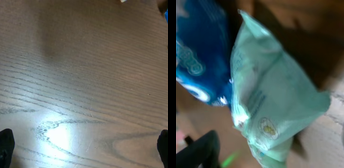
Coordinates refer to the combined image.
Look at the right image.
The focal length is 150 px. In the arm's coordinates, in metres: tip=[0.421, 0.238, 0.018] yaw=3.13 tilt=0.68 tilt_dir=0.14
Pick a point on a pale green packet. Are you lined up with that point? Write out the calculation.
Pale green packet: at (269, 102)
Going straight down, the gripper lands at: (277, 138)
Gap right in the picture ≈ -0.005 m
Gap up in the picture ≈ 0.027 m
Picture right, in the arm's axes = (cos(yaw), sin(yaw)) = (cos(3.13), sin(3.13)) = (-1.000, 0.012)
Picture up, in the arm's axes = (-sin(yaw), cos(yaw)) = (-0.012, -1.000)
Move = gap right × picture right + gap up × picture up = -0.005 × (-1.000, 0.012) + 0.027 × (-0.012, -1.000) = (0.005, -0.027) m
Goal = tip + move = (0.421, 0.238) + (0.005, -0.027) = (0.426, 0.211) m
Length of the move = √(0.005² + (-0.027)²) = 0.027 m
Lined up (within 0.02 m)? 0.027 ≥ 0.02, so no
